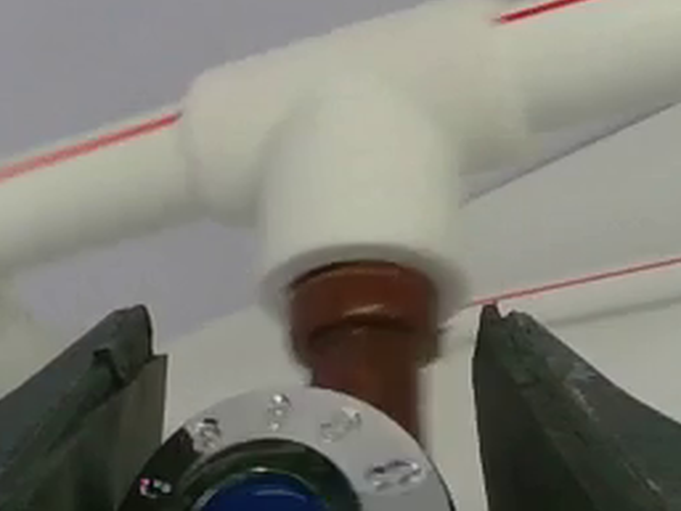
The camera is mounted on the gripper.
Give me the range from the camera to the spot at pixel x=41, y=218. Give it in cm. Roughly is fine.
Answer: 23 cm
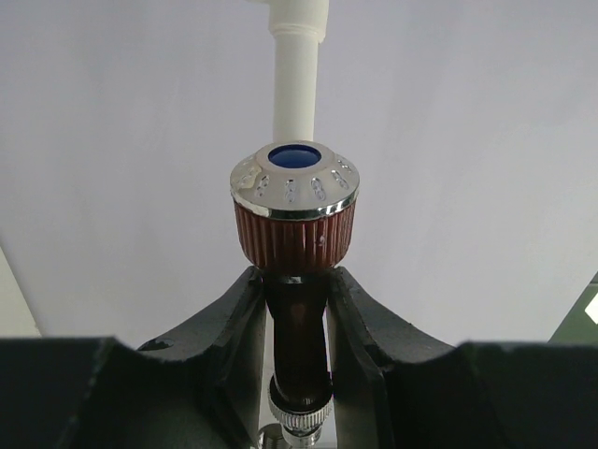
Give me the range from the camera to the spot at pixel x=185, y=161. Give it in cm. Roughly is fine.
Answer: 45 cm
